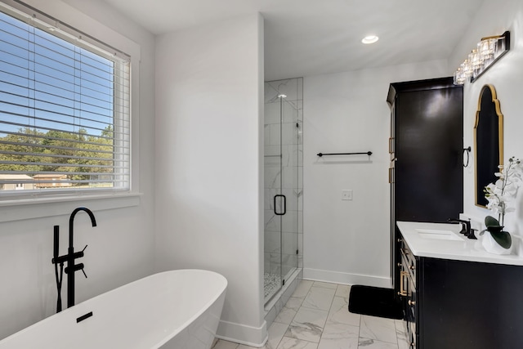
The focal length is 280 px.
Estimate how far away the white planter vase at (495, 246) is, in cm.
151.9
